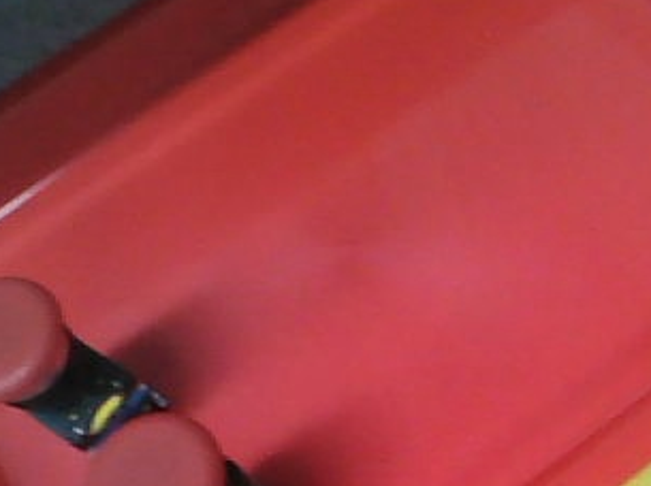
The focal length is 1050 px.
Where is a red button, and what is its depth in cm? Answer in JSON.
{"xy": [1, 344], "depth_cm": 29.7}
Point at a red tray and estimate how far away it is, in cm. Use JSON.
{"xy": [455, 209], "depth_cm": 36.9}
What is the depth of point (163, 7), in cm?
38.0
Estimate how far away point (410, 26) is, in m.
0.401
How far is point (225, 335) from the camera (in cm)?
37.2
